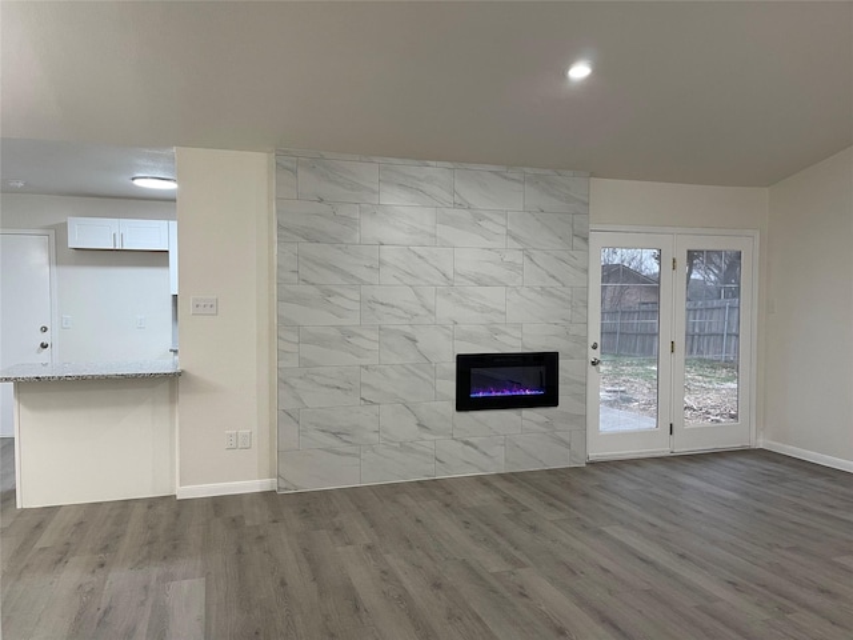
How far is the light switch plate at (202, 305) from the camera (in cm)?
404.7
